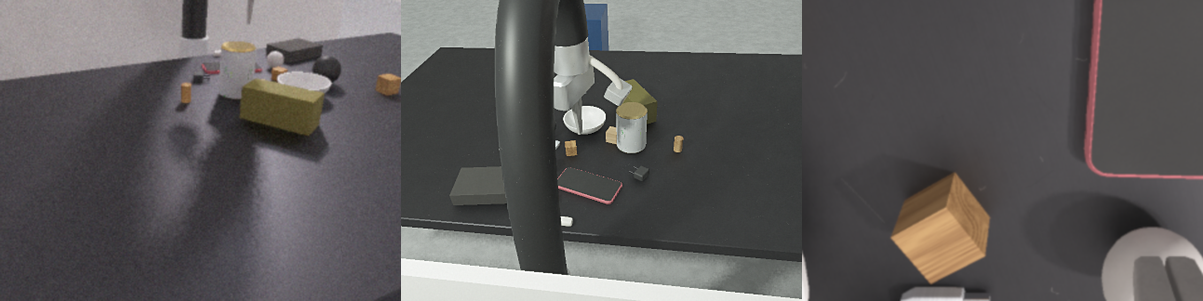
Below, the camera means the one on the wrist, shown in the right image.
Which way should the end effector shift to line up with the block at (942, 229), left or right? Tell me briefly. The block at (942, 229) is positioned to the gripper's left.
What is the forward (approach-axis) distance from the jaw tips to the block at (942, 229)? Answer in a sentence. The forward offset of the block at (942, 229) from the gripper's fingertips along the gripper's axis is 92 mm.
